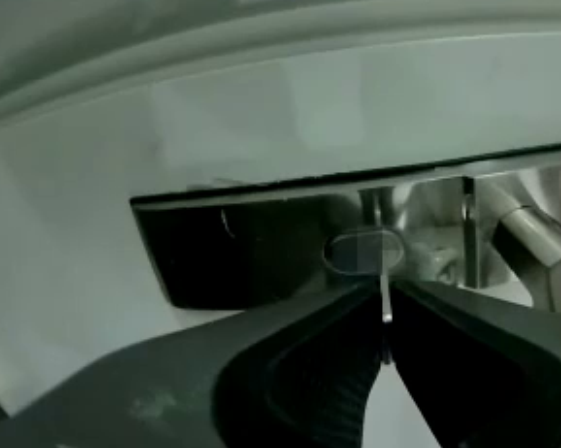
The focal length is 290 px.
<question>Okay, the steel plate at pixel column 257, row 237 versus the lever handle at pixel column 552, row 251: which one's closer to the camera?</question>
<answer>The lever handle</answer>
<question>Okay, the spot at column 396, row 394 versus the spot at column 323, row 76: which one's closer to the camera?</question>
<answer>The spot at column 323, row 76</answer>
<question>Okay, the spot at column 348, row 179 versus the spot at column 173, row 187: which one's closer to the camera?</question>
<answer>The spot at column 348, row 179</answer>
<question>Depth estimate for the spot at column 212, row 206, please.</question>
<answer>About 14.5 centimeters</answer>
